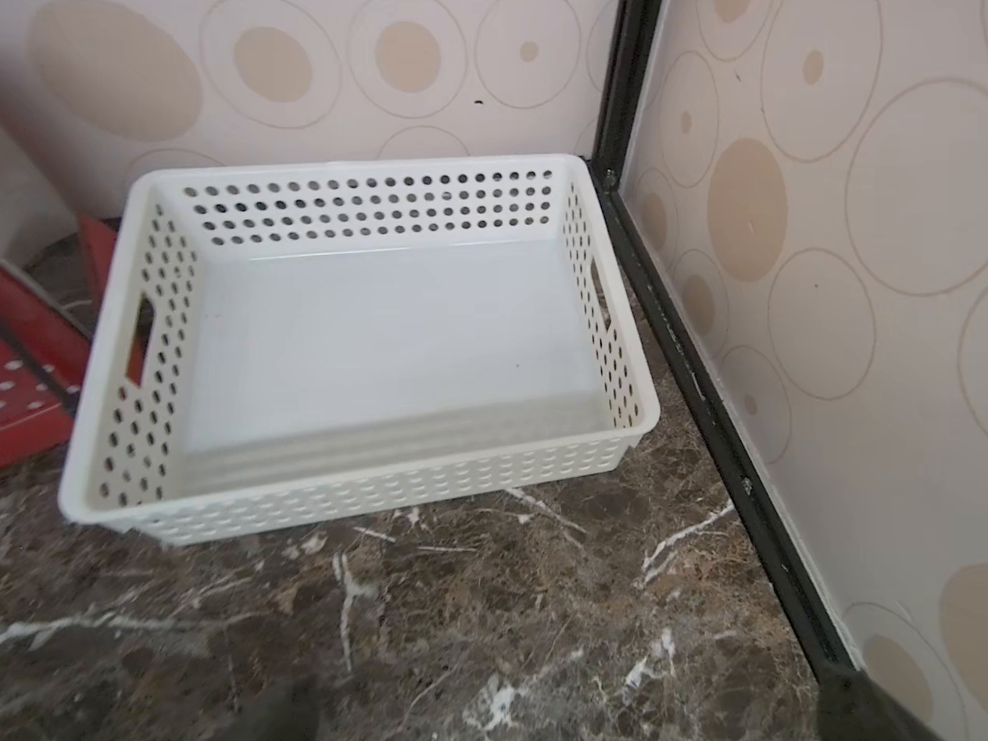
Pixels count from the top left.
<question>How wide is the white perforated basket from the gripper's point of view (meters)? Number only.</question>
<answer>0.34</answer>
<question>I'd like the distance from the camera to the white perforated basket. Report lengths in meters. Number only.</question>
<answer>0.43</answer>
